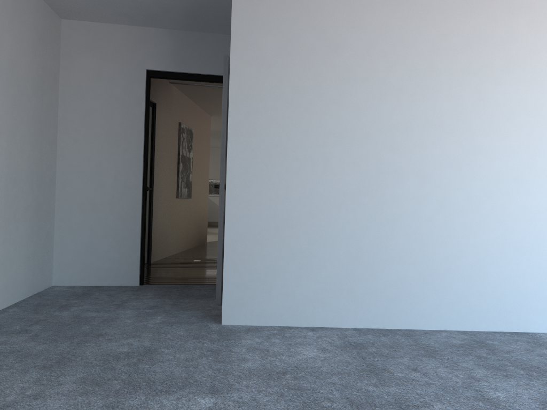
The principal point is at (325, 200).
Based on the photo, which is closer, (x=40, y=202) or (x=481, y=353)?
(x=481, y=353)

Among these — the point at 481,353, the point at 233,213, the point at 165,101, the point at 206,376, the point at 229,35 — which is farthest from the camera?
the point at 165,101

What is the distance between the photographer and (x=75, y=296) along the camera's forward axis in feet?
13.0

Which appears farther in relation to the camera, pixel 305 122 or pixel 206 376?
pixel 305 122

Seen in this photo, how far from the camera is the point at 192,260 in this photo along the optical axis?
21.4 feet

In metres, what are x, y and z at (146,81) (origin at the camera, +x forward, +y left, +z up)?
(4.56, 1.73, 1.16)

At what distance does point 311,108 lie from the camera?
128 inches

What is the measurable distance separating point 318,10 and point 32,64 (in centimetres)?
241

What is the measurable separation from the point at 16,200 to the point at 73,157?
892 mm

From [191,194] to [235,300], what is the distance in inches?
199

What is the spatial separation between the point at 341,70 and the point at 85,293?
2906mm

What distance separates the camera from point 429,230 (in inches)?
128

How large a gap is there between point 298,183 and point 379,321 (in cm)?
110

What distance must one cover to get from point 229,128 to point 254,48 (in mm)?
580

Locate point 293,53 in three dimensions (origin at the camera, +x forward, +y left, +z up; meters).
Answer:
(3.24, 0.22, 1.01)

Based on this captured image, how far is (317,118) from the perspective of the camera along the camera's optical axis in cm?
324

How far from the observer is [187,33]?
4608 mm

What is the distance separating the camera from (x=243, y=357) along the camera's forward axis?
255 centimetres

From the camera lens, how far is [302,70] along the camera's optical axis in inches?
127

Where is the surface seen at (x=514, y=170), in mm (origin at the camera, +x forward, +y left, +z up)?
(3275, -1321, 208)

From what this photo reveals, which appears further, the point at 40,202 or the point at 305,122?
the point at 40,202

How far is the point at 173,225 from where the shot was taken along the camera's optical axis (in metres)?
7.06

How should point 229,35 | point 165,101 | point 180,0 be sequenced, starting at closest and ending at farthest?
point 180,0
point 229,35
point 165,101
